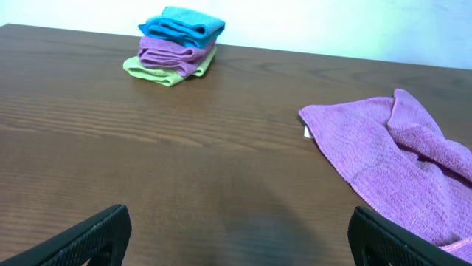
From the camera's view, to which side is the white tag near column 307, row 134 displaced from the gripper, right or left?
right
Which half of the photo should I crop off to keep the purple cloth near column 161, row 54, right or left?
right
